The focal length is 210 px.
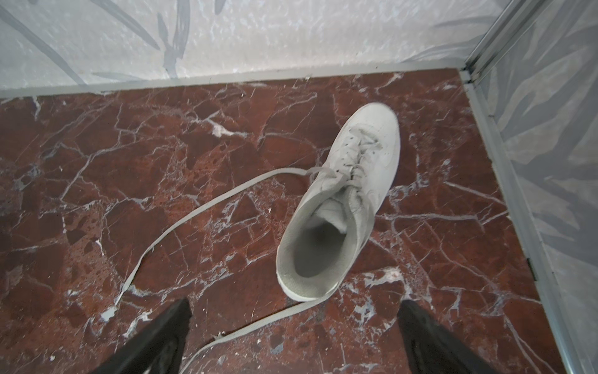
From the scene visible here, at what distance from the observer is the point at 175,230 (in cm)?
31.9

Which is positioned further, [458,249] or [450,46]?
[450,46]

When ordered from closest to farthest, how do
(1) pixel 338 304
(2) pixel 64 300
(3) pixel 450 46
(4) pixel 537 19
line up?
(1) pixel 338 304 < (2) pixel 64 300 < (4) pixel 537 19 < (3) pixel 450 46

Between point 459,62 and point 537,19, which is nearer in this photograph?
point 537,19

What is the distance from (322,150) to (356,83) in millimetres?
144

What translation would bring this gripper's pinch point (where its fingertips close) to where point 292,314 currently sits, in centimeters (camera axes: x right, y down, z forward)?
(0.3, 10.1, 17.6)

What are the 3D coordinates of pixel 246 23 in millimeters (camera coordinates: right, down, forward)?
(-77, -262, 359)

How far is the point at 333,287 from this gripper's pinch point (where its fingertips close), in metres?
0.114

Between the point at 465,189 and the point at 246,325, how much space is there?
36.0 cm

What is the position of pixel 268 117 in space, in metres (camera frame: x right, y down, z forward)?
(-0.040, -0.118, 0.375)

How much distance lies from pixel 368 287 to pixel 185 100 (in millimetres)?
430

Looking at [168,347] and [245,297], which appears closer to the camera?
[168,347]

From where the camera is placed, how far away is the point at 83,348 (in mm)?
275

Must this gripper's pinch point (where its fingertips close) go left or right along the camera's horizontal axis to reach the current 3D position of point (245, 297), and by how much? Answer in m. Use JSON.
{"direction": "left", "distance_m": 0.061}

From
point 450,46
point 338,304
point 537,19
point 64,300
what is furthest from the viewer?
point 450,46

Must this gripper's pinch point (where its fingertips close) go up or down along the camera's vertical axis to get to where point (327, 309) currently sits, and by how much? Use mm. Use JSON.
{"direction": "down", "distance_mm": 97}

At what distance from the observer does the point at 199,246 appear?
30.9 cm

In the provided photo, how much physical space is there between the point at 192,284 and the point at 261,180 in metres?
0.168

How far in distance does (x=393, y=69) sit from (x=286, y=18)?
0.696 feet

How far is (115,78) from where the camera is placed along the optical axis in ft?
1.463

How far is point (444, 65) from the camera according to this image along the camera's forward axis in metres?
0.397

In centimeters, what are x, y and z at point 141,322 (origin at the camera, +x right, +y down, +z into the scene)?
(-19.9, 16.7, 28.0)

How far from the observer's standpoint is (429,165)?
0.328 meters

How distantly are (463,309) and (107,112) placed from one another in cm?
64.6

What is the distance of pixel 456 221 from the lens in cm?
29.8

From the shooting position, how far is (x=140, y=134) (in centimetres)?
38.0

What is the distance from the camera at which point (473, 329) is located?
0.256 meters
